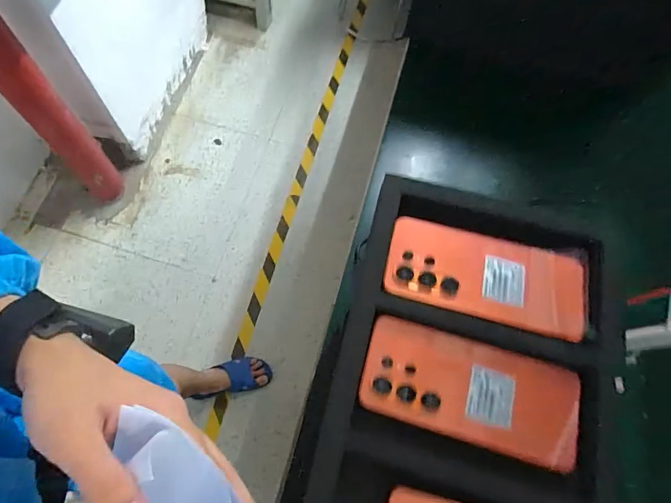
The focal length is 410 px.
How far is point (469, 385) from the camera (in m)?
0.336
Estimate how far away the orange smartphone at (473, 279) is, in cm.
36.9
